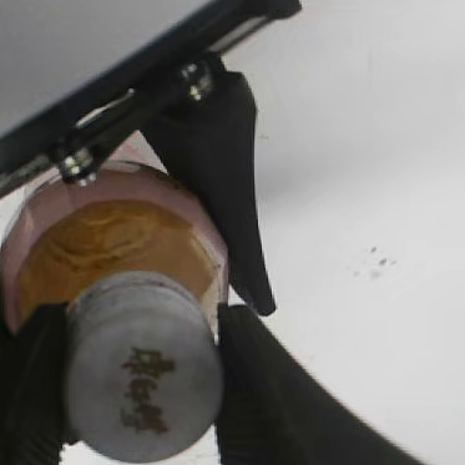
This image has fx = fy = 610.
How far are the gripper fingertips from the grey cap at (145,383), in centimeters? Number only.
1.9
